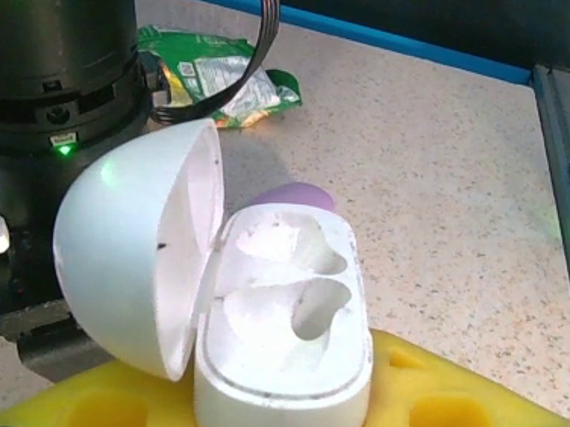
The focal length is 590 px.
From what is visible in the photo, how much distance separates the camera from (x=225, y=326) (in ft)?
0.222

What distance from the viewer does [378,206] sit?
41.8cm

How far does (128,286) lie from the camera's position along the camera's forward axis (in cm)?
6.0

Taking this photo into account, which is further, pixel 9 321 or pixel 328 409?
pixel 9 321

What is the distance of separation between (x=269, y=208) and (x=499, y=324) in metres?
0.292

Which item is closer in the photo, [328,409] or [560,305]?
[328,409]

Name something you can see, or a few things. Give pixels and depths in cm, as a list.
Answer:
- charging case (279, 352): 6.5 cm

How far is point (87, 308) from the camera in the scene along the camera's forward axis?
0.063 metres

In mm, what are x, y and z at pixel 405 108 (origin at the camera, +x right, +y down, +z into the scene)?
(111, -97, 540)

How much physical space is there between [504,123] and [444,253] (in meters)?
0.219

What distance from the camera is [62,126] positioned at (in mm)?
162

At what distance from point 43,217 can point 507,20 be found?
2.038ft

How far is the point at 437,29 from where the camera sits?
68.8 cm

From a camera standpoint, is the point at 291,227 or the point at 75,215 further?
the point at 291,227

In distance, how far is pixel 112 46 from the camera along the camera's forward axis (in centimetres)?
15.8

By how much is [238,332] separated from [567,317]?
349 millimetres

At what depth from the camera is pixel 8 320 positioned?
0.174m

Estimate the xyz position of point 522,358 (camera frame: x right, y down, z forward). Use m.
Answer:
(0.130, 0.079, 0.334)
